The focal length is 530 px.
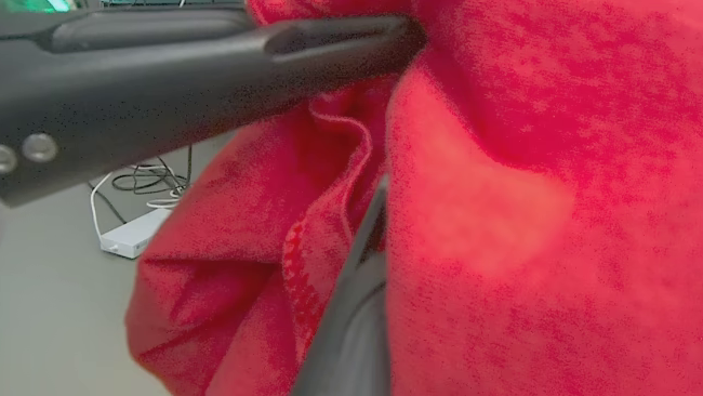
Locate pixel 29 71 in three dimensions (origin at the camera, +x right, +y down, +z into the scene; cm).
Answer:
(-5.2, -2.1, 9.0)

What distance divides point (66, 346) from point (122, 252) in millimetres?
289

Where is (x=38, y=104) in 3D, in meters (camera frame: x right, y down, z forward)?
(-0.050, -0.015, 0.090)

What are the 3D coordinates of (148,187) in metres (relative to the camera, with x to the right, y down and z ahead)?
(-0.562, -0.031, 1.557)

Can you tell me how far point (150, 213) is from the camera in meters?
1.39

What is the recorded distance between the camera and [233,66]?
95 mm

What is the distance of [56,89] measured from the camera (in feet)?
0.29

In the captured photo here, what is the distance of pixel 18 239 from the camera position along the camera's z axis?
1285 mm

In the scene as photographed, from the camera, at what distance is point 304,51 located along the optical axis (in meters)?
0.10

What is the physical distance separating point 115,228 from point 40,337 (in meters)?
0.39

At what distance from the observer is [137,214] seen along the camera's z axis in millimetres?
1403

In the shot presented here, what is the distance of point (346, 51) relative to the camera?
10.0 cm

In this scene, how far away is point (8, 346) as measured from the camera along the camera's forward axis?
96.4cm

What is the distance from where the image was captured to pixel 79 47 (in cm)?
9.3

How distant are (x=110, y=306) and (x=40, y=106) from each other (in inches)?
42.57
